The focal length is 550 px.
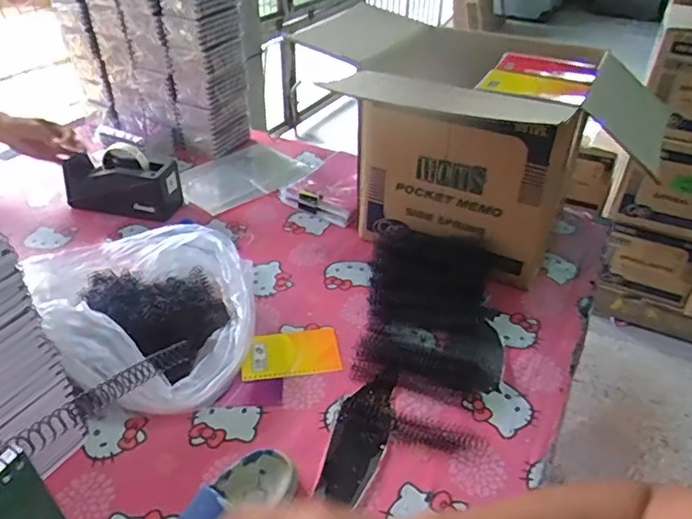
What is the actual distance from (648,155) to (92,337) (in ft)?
5.775

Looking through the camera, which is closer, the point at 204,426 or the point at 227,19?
the point at 204,426

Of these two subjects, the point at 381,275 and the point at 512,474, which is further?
the point at 381,275

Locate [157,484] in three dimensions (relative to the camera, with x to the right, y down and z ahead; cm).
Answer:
(-20.3, 24.2, 59.3)

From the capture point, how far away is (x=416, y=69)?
104.1 centimetres

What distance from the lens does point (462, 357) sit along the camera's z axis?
2.418 ft

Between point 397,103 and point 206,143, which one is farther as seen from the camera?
point 206,143

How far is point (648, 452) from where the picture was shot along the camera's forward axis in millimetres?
1600

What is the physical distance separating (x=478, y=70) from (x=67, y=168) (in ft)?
2.486

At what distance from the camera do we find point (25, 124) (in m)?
1.016

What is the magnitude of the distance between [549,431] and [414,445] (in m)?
0.160

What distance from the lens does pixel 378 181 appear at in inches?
34.83

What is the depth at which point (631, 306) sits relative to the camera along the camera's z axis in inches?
78.15

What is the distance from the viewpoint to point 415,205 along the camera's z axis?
2.856 feet

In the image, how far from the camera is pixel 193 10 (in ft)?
3.411

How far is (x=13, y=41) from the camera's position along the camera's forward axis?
5.780ft

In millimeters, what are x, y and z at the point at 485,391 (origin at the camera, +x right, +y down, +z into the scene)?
(176, 167, 701)

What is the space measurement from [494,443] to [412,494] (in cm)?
11.9

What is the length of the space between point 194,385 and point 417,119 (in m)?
0.474

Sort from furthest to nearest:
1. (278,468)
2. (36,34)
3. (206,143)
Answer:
1. (36,34)
2. (206,143)
3. (278,468)

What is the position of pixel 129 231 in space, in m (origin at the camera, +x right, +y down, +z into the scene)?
(-0.388, -0.050, 0.989)

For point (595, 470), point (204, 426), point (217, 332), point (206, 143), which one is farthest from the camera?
point (595, 470)

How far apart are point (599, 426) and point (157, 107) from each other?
60.37 inches
